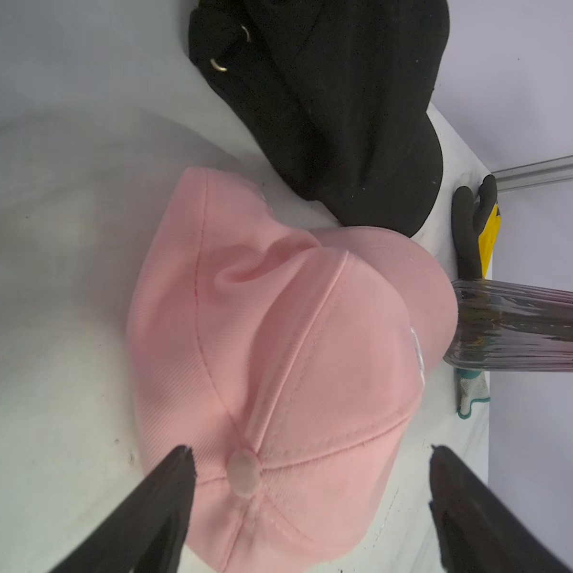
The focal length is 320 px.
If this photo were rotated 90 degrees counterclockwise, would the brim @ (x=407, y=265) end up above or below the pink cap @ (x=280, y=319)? Above.
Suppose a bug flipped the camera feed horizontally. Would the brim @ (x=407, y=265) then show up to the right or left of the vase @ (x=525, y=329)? Right.
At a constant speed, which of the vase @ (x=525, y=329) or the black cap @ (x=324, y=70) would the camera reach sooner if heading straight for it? The black cap.
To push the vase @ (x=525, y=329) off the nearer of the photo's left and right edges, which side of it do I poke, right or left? Left.
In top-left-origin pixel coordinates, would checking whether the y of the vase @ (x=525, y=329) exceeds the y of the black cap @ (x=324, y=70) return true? Yes.
